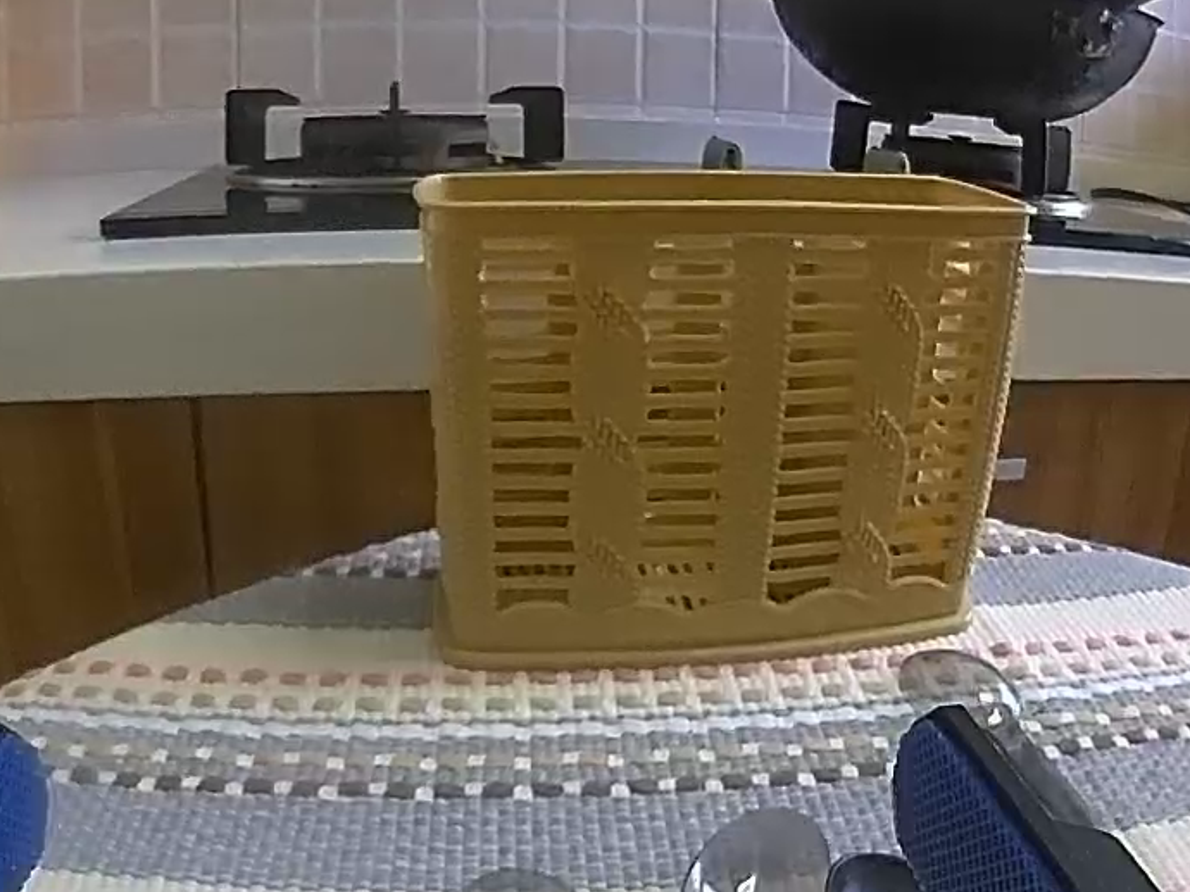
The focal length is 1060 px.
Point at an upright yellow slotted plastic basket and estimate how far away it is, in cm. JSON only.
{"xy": [725, 414], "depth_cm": 29.9}
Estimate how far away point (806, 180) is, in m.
0.341
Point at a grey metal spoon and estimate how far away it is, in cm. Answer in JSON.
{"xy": [751, 880], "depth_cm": 23.4}
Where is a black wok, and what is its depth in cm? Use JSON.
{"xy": [966, 35], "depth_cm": 60.8}
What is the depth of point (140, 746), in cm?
28.8
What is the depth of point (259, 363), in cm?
39.2
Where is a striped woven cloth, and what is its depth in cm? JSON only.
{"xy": [199, 846], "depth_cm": 24.9}
